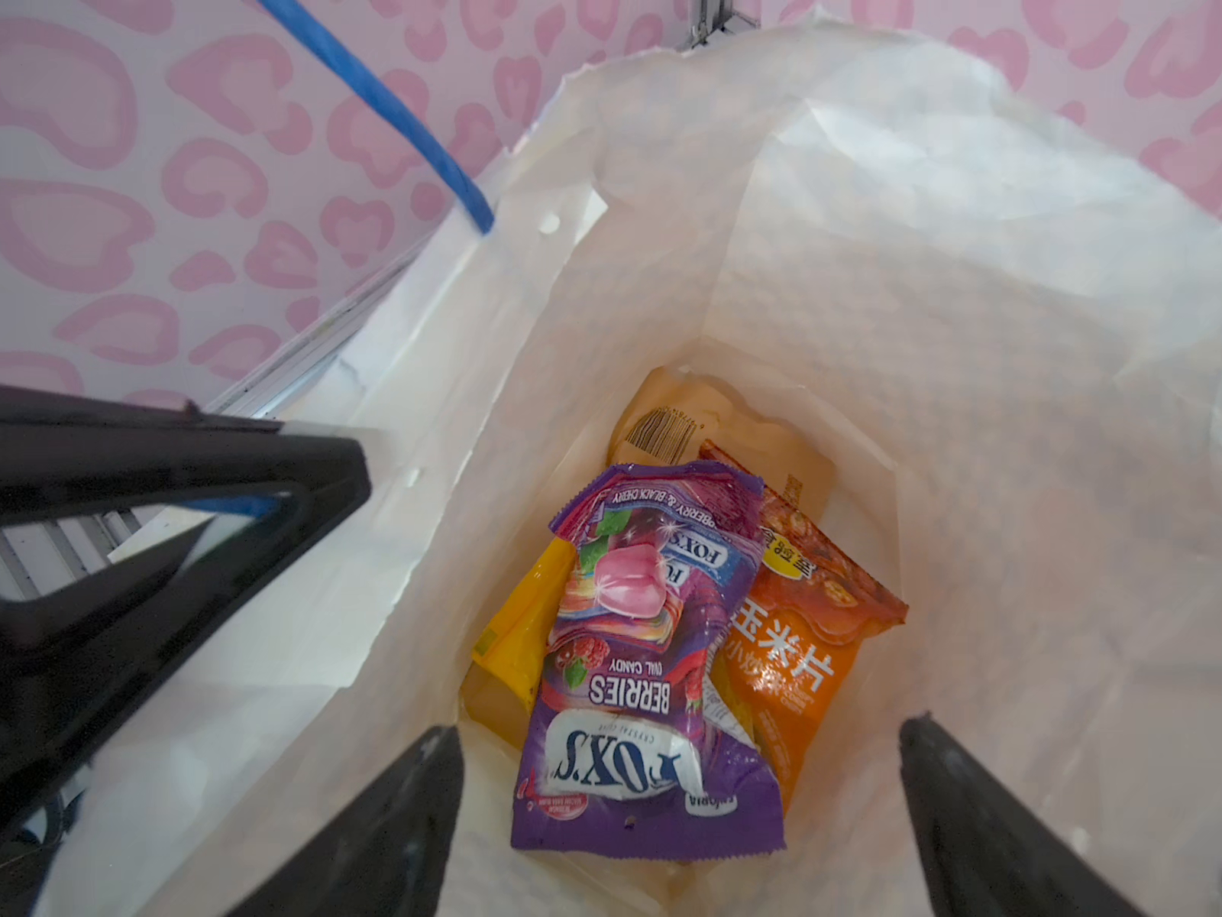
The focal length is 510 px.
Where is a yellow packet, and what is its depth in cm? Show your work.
Position in the image: (508, 654)
Edge pixels: (485, 628), (546, 645)
Size in the image = sqrt((546 - 485)**2 + (645 - 628)**2) = 63 px
True size ~ 3.4 cm
Distance = focal length * true size / size in the image = 510 * 3.4 / 63 = 27.5 cm
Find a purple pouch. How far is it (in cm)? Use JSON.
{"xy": [645, 778], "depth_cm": 20.8}
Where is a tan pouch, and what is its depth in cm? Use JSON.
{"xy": [680, 412], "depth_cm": 33.5}
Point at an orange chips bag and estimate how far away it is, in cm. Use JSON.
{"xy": [808, 616], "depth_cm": 24.2}
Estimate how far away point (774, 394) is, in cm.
34.2
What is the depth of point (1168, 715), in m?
0.133
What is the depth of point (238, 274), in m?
0.406
